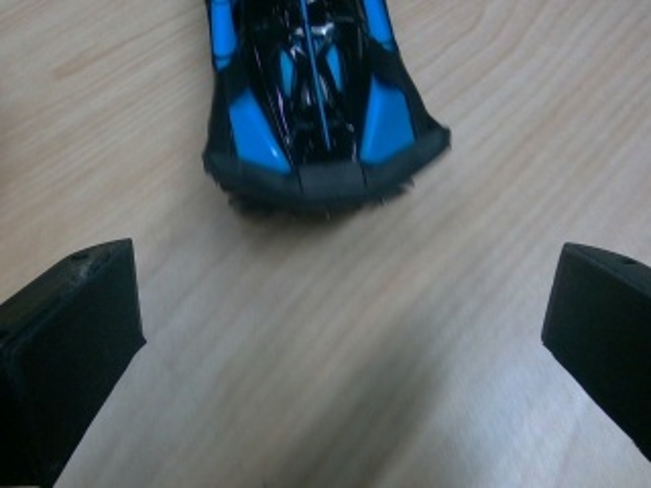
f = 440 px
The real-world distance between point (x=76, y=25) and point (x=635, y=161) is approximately 22.5 cm.
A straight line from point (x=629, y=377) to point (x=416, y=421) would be 6.4 cm long.
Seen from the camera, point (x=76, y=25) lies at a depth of 17.8 cm.
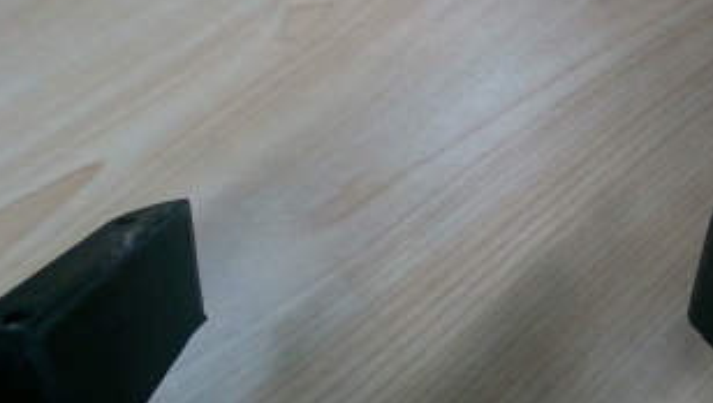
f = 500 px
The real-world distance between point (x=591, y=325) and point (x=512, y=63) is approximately 8.0 cm.
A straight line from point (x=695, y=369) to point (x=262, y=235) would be 11.3 cm long.
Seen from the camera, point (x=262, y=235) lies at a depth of 13.6 cm.
